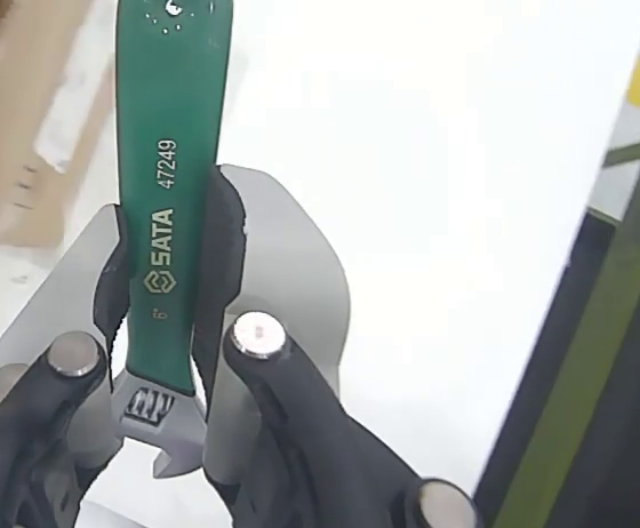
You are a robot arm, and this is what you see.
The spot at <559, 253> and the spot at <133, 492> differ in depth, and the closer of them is the spot at <133, 492>.
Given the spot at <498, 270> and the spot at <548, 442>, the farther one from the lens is the spot at <548, 442>.
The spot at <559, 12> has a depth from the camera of 48.9 cm.
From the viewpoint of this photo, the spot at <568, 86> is 49.0 cm away.
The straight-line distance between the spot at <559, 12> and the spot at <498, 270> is 22.3 cm.
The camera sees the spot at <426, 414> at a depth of 46.4 cm.
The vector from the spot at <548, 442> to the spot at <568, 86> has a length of 38.6 cm.
